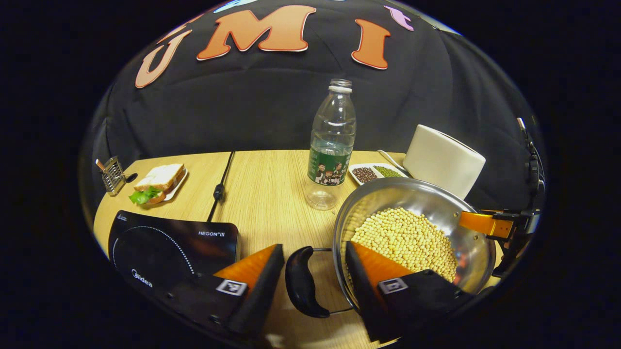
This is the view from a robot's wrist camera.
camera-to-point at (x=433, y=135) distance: 11 inches
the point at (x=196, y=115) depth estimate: 14 inches
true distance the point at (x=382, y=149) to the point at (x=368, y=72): 15 inches
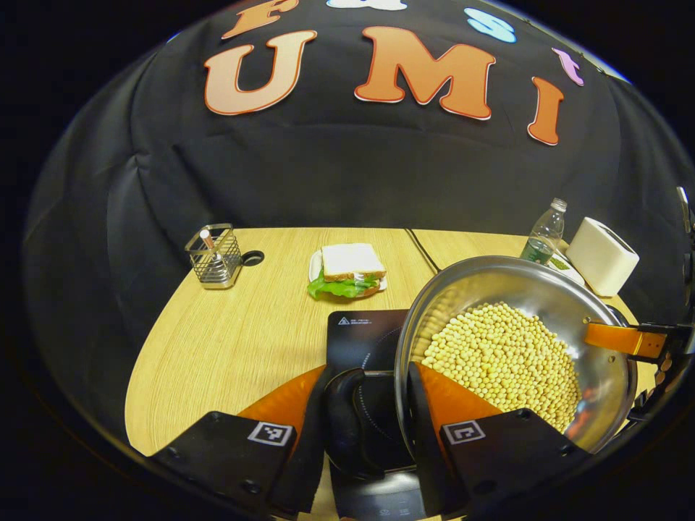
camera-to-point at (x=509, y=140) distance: 17 inches
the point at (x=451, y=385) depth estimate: 4 inches
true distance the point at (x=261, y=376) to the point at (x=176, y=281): 23 inches
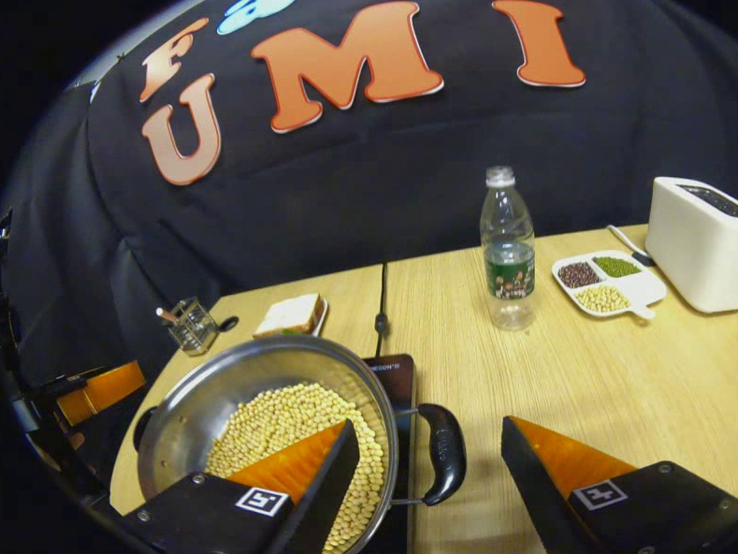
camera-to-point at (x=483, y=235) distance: 12 inches
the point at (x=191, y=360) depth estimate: 19 inches
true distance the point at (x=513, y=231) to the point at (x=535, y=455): 10 inches
